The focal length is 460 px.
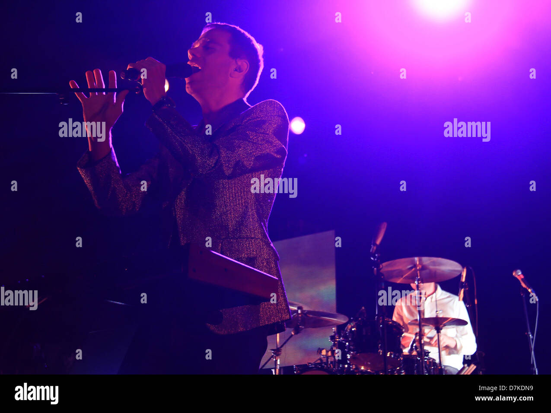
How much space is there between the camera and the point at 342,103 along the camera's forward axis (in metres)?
3.69

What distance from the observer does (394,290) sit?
4762mm

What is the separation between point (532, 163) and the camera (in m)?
4.05

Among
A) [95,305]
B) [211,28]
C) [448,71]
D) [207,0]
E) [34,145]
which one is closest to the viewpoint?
[95,305]

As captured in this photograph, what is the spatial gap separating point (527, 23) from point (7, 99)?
3.66 m

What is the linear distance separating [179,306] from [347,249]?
3734mm

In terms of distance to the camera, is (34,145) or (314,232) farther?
(314,232)

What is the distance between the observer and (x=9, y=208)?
221 cm

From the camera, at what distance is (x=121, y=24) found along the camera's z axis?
8.78 feet

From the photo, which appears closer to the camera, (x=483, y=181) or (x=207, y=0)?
(x=207, y=0)

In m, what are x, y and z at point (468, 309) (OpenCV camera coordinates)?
(1.67, 0.89, 3.97)

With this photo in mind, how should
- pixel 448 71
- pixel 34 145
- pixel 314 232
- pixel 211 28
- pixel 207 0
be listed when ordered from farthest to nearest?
pixel 314 232 → pixel 448 71 → pixel 207 0 → pixel 34 145 → pixel 211 28

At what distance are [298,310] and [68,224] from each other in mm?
2149

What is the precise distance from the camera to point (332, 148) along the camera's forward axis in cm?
403

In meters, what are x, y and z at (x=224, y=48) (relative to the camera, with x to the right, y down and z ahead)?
(-0.18, -0.57, 1.66)

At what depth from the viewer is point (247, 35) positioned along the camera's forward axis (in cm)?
178

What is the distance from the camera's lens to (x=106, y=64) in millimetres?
2591

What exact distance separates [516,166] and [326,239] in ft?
5.92

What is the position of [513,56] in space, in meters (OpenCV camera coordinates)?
(1.92, -1.21, 3.70)

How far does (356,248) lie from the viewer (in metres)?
4.58

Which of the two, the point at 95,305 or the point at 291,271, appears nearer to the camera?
the point at 95,305

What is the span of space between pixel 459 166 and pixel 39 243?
3.46 metres
